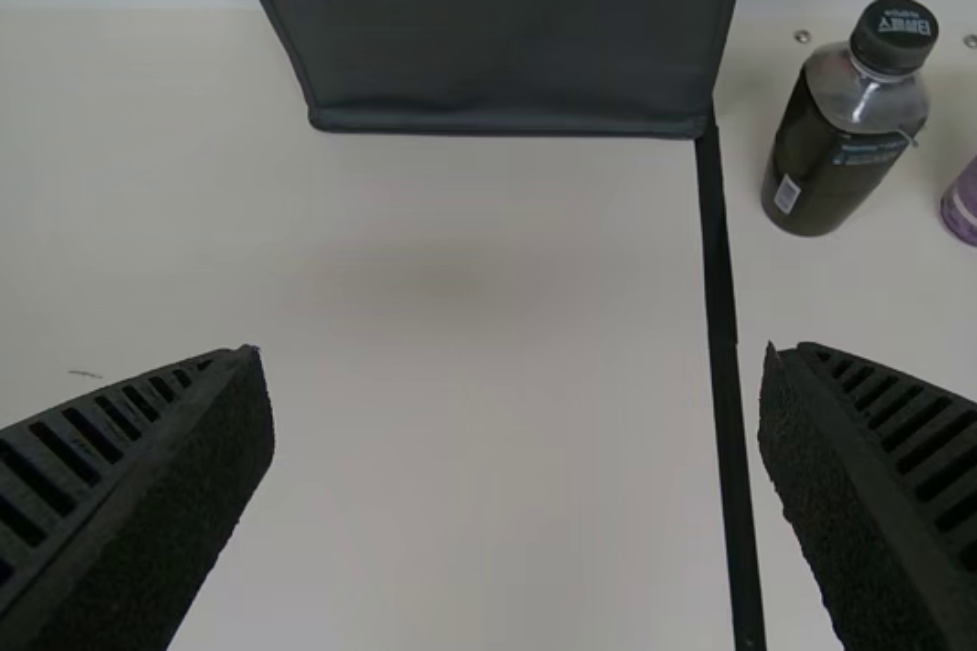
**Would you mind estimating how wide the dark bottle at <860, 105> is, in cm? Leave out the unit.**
7.4

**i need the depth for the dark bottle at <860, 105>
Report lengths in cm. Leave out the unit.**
39.3

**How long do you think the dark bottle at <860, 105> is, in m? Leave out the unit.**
0.163

